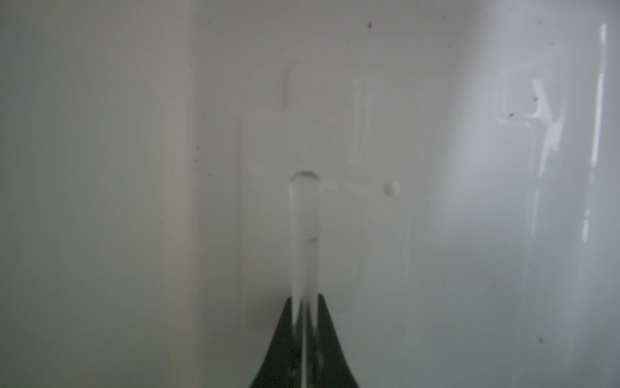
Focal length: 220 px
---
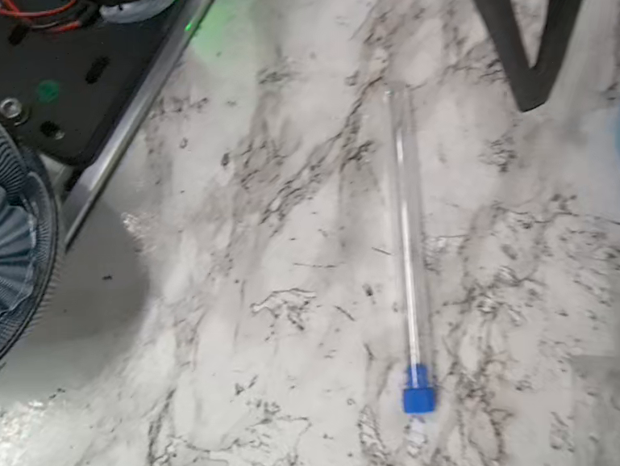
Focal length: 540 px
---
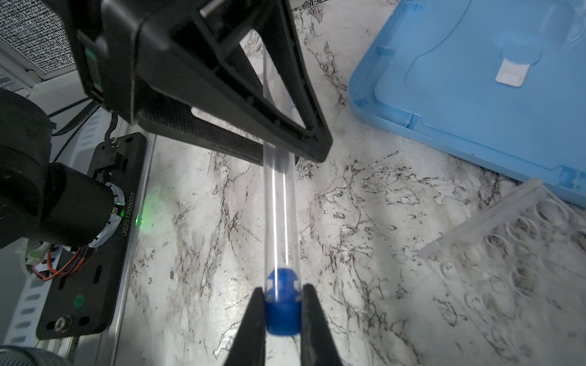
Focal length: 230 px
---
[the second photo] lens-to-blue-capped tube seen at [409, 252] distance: 277mm
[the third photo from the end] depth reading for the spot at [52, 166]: 95mm
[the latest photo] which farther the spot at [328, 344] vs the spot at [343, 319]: the spot at [343, 319]
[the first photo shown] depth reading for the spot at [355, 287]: 104mm
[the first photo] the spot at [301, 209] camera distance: 99mm
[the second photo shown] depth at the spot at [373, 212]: 282mm
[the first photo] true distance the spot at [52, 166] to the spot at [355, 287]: 145mm
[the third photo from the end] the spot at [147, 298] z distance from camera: 102mm
